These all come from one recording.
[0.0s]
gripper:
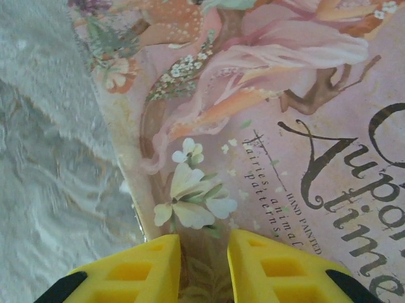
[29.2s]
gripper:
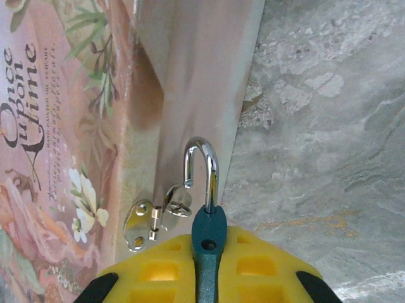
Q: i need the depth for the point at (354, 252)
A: 12.3 cm
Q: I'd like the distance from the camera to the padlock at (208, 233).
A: 7.6 cm
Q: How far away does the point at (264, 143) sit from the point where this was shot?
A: 14.3 cm
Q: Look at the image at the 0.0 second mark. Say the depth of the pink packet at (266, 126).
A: 10.4 cm
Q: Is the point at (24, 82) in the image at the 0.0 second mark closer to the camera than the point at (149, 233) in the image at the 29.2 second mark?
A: Nope
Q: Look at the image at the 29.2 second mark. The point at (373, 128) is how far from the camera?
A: 11.2 cm
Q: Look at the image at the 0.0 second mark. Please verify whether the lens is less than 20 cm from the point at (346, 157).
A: Yep
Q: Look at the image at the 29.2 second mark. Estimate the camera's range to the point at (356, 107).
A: 11.4 cm
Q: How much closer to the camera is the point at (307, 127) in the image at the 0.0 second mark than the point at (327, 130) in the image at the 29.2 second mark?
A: 2.1 cm
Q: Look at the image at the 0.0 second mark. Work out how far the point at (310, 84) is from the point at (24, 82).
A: 24.3 cm
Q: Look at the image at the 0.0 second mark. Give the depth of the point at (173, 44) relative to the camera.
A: 12.1 cm
